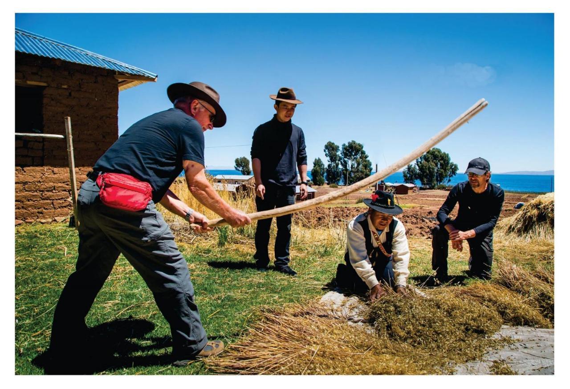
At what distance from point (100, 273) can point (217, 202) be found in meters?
0.91

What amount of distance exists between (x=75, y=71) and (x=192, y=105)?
648cm

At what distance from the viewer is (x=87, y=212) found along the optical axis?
93.4 inches

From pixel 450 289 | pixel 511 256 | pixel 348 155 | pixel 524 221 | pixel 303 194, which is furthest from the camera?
pixel 348 155

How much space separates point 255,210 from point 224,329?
4.59 metres

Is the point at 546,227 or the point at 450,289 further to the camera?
the point at 546,227

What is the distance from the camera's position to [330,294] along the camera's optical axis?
3.68 m

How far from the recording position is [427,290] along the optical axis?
363 centimetres

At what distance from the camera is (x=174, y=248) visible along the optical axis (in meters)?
2.46

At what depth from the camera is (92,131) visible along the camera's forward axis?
26.2ft

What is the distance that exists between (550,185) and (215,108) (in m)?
12.8

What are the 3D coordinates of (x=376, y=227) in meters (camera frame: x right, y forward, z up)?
(0.83, 3.49, -0.30)

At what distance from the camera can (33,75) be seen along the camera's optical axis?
7.35 m

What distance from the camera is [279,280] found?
4.34 metres

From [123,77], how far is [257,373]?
7.74 metres

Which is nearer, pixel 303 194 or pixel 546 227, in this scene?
pixel 303 194

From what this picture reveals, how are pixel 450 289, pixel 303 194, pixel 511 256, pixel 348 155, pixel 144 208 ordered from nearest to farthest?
1. pixel 144 208
2. pixel 450 289
3. pixel 303 194
4. pixel 511 256
5. pixel 348 155

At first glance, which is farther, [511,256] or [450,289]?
[511,256]

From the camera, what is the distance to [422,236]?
747 cm

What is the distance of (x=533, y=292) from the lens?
3484 mm

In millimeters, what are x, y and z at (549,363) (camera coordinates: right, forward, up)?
(1694, 2473, -1083)

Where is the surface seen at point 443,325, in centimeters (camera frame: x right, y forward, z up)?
(113, 273, -93)

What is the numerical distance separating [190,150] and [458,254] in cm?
491
